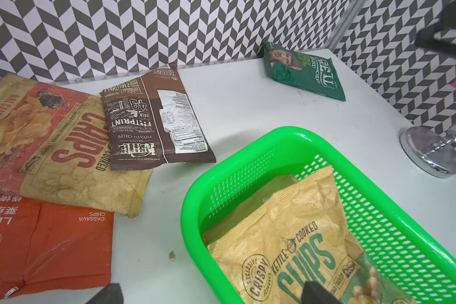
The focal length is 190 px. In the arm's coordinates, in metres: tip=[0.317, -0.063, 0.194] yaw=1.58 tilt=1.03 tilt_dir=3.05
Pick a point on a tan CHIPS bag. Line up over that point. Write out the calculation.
Tan CHIPS bag: at (291, 247)
Where the gripper would land: (178, 296)
Offset right in the picture ≈ 0.143 m
Offset up in the picture ≈ 0.052 m
Picture right, in the arm's axes = (cos(yaw), sin(yaw)) = (cos(1.58), sin(1.58)) = (-0.009, 1.000)
Picture up, in the arm's axes = (-sin(yaw), cos(yaw)) = (-1.000, -0.009)
Move = offset right × picture right + offset up × picture up = 0.143 × (-0.009, 1.000) + 0.052 × (-1.000, -0.009) = (-0.053, 0.143) m
Goal = tip + move = (0.317, -0.063) + (-0.053, 0.143) = (0.264, 0.080) m
Length of the move = √((-0.053)² + 0.143²) = 0.153 m
Lined up to begin with (within 0.02 m)? 0.153 ≥ 0.02, so no
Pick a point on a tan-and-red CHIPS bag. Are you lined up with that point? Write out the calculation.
Tan-and-red CHIPS bag: at (33, 145)
Where the gripper would land: (178, 296)
Offset right in the picture ≈ -0.213 m
Offset up in the picture ≈ 0.167 m
Picture right, in the arm's axes = (cos(yaw), sin(yaw)) = (cos(1.58), sin(1.58)) = (-0.009, 1.000)
Picture up, in the arm's axes = (-sin(yaw), cos(yaw)) = (-1.000, -0.009)
Move = offset right × picture right + offset up × picture up = -0.213 × (-0.009, 1.000) + 0.167 × (-1.000, -0.009) = (-0.165, -0.215) m
Goal = tip + move = (0.317, -0.063) + (-0.165, -0.215) = (0.152, -0.278) m
Length of the move = √((-0.165)² + (-0.215)²) = 0.271 m
Lined up (within 0.02 m)? 0.271 ≥ 0.02, so no
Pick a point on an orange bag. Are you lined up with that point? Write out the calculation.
Orange bag: at (4, 244)
Where the gripper would land: (178, 296)
Offset right in the picture ≈ -0.200 m
Offset up in the picture ≈ 0.046 m
Picture right, in the arm's axes = (cos(yaw), sin(yaw)) = (cos(1.58), sin(1.58)) = (-0.009, 1.000)
Picture up, in the arm's axes = (-sin(yaw), cos(yaw)) = (-1.000, -0.009)
Move = offset right × picture right + offset up × picture up = -0.200 × (-0.009, 1.000) + 0.046 × (-1.000, -0.009) = (-0.044, -0.200) m
Goal = tip + move = (0.317, -0.063) + (-0.044, -0.200) = (0.273, -0.263) m
Length of the move = √((-0.044)² + (-0.200)²) = 0.205 m
Lined up (within 0.02 m)? 0.205 ≥ 0.02, so no
